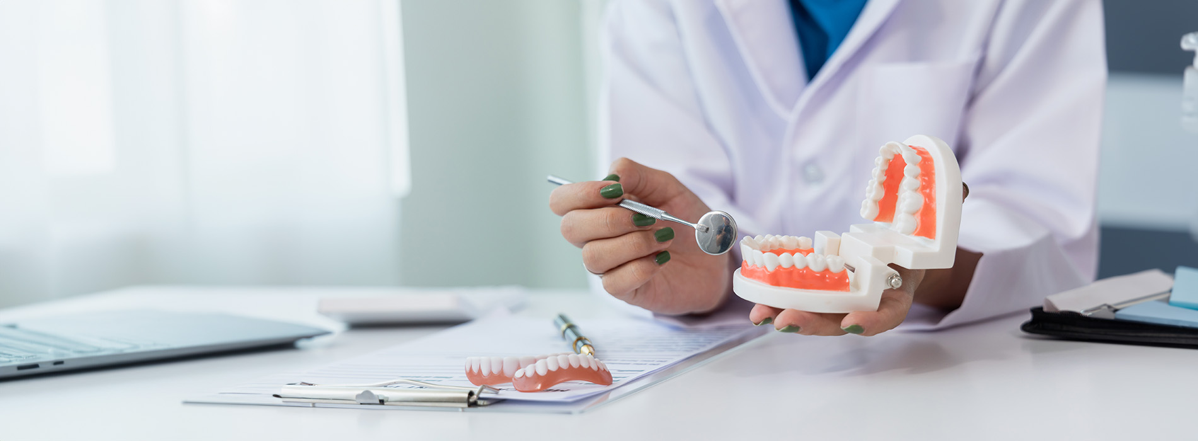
Q: Tell me the distance from the camera to the clipboard at (463, 393).
A. 71.9 cm
B. 47.6 cm
C. 31.5 cm
A: B. 47.6 cm
Q: Is the metal clipboard clip at (389, 393) at a shallower depth than the printed paper form at (515, 338)?
A. No
B. Yes
A: B. Yes
Q: Estimate the camera's range to the dental mirror at (705, 230).
A. 194.8 cm
B. 103.3 cm
C. 54.8 cm
A: C. 54.8 cm
Q: Measure the clipboard at (463, 393) to the printed paper form at (515, 338), straight line.
A. 27.0 cm
B. 18.0 cm
A: B. 18.0 cm
Q: what is distance between the metal clipboard clip at (389, 393) and the dental mirror at (705, 230)
A. 27.4 cm
B. 18.2 cm
A: B. 18.2 cm
Q: Which is the closer of the two, pixel (583, 217) or pixel (869, 73)?
A. pixel (583, 217)
B. pixel (869, 73)
A: A. pixel (583, 217)
